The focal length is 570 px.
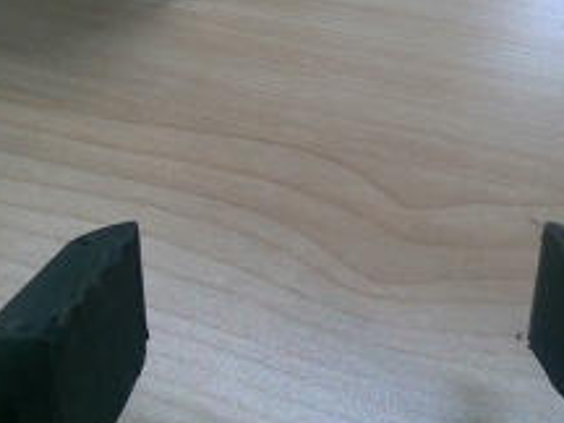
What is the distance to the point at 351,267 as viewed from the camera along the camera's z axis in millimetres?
145

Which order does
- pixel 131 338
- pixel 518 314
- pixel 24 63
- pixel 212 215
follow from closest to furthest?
pixel 131 338 → pixel 518 314 → pixel 212 215 → pixel 24 63

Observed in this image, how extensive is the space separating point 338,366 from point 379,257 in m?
0.032

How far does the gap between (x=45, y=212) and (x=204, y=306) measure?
0.193 feet

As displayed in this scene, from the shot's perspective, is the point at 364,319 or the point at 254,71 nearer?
the point at 364,319

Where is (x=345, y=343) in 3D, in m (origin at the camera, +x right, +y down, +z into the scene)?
(0.015, 0.031, 0.133)

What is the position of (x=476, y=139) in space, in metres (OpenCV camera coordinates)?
(0.058, -0.021, 0.169)

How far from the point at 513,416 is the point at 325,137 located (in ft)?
0.306

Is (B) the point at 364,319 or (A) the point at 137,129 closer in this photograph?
(B) the point at 364,319

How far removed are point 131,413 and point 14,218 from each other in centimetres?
7.2

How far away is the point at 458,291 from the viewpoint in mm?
139

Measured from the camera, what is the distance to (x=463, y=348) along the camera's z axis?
0.130 meters

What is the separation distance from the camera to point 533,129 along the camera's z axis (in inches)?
6.66

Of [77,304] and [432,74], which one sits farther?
[432,74]

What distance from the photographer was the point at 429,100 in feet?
0.589

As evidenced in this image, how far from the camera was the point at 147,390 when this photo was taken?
0.130 meters

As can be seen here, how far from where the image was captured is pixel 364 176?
0.163 m

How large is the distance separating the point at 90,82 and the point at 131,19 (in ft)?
0.120

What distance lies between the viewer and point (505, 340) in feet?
0.428

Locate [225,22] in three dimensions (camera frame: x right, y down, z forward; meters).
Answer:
(-0.021, -0.070, 0.213)

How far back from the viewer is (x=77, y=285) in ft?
0.246

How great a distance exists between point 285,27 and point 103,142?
0.079 meters

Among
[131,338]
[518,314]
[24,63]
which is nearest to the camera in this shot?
[131,338]
